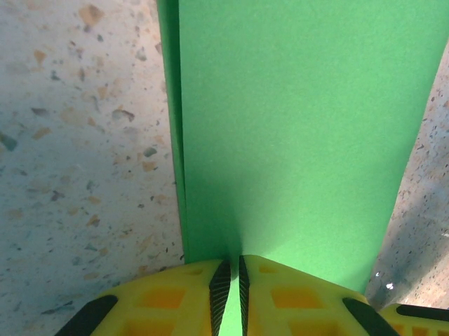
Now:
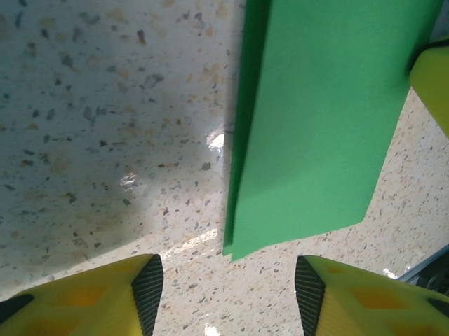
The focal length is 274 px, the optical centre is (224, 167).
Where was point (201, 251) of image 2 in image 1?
out of view
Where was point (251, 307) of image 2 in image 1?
out of view
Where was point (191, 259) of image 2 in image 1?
out of view
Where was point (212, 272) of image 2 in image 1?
out of view
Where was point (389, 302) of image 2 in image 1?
on the gripper
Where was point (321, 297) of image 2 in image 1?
on the gripper
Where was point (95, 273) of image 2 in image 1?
on the gripper
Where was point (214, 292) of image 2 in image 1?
out of view
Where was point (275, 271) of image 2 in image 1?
out of view
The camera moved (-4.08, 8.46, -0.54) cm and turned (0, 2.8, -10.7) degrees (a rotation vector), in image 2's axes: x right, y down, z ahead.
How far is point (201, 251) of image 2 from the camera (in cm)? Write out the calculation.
In image 1: out of view, so can't triangulate
Estimated depth: about 12.1 cm
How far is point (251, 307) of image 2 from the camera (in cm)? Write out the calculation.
In image 1: out of view, so can't triangulate
Estimated depth: about 16.0 cm
